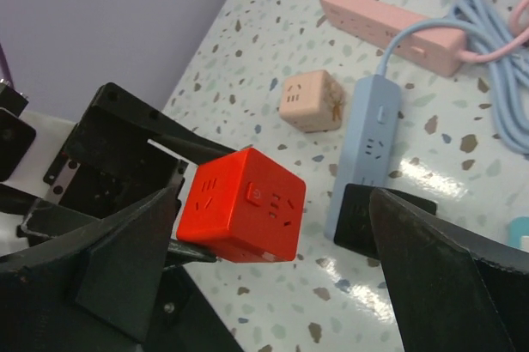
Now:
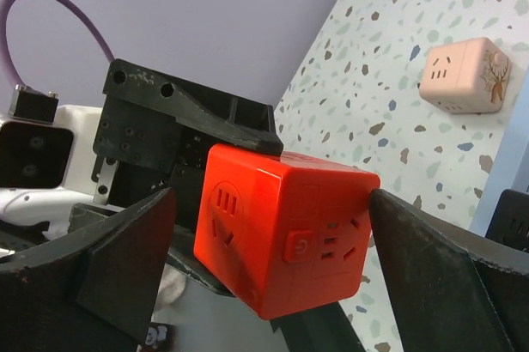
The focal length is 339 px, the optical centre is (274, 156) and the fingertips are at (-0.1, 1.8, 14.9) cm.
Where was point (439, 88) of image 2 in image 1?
[294, 109]
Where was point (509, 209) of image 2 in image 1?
[351, 198]
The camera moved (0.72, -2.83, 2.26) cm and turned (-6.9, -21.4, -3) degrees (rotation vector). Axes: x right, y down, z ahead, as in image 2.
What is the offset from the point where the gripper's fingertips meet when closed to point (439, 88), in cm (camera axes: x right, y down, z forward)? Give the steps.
Match in image 1: (294, 109)
Lens distortion: small
Corrected for the turn = (294, 109) rotated by (6.9, 21.4, 3) degrees = (437, 64)
Disparity in y = 64 − 88 = -24 px
Pixels from centre = 64 − 156 = -92 px
Depth = (focal length × move down − pixels from centre × move ahead) ÷ disparity = (339 × (-2.83) − (-92) × 2.26) ÷ (-24) = (-959.37 − (-207.92)) ÷ (-24) = -751.45 ÷ (-24) = 31.3 cm
Right of the camera = (x − centre x) × depth ÷ focal length = (439 − 274) × 31.3 ÷ 339 = 15.2 cm
Down from the camera = (y − centre y) × depth ÷ focal length = (88 − 156) × 31.3 ÷ 339 = -6.3 cm
From the fingertips = (right, down, depth) − fingertips = (15.2, -6.3, 31.3) − (-0.1, 1.8, 14.9) = (15.3, -8.1, 16.4) cm
Between the fingers? no
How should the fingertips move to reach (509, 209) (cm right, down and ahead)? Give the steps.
Match in image 1: (351, 198)
Lens distortion: small
Corrected for the turn = (351, 198) rotated by (6.9, 21.4, 3) degrees = (501, 169)
Disparity in y = 169 − 209 = -40 px
Pixels from centre = 169 − 156 = 13 px
Depth = (focal length × move down − pixels from centre × move ahead) ÷ disparity = (339 × (-2.83) − 13 × 2.26) ÷ (-40) = (-959.37 − 29.38) ÷ (-40) = -988.75 ÷ (-40) = 24.7 cm
Right of the camera ≈ 17.4 cm
Down from the camera ≈ 4.0 cm
From the fingertips = (right, down, depth) − fingertips = (17.4, 4.0, 24.7) − (-0.1, 1.8, 14.9) = (17.5, 2.2, 9.8) cm
Between the fingers? no
